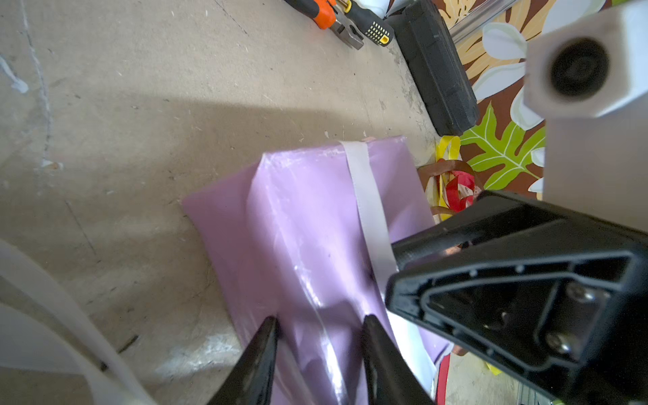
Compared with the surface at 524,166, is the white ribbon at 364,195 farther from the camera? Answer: no
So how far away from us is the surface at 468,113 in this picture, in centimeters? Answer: 43.4 cm from the camera.
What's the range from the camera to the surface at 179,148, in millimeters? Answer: About 135 mm.
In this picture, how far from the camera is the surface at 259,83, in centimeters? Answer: Approximately 18.8 cm.
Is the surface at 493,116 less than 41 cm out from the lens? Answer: no
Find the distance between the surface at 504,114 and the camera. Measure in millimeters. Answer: The camera is 553 mm from the surface at 504,114.
